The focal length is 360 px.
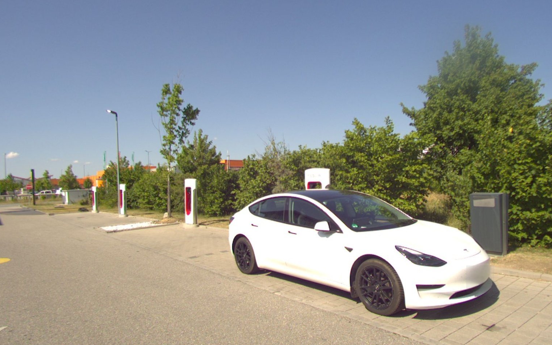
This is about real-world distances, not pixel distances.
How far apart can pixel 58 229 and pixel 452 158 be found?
51.3ft

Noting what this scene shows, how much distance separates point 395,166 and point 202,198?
10.5 meters

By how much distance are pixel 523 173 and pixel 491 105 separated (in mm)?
3199

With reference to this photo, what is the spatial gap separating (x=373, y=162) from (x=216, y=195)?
29.4 feet

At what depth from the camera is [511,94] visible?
9503 millimetres

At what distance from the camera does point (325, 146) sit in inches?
509

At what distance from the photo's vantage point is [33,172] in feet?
147

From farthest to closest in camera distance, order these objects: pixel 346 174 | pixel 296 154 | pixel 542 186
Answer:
pixel 296 154 → pixel 346 174 → pixel 542 186

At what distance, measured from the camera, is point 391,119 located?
1067 cm

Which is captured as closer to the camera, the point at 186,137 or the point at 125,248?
the point at 125,248

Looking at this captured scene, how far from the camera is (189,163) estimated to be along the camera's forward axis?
2706cm

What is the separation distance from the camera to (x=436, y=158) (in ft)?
37.9

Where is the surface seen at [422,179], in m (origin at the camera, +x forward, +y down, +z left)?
(9.32, 0.18, -3.80)

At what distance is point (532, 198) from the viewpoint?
22.4 ft

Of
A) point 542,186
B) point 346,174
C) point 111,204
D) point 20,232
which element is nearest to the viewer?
point 542,186

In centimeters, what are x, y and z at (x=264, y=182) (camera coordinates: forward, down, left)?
(1399, 38, 43)

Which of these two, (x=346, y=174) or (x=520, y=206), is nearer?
(x=520, y=206)

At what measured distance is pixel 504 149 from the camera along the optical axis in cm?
732

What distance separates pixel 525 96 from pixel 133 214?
2157 cm

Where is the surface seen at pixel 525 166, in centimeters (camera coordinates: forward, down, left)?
(687, -11, -479)

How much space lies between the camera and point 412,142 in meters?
9.48

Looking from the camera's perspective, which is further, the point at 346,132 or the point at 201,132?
the point at 201,132

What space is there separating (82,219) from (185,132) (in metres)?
10.0
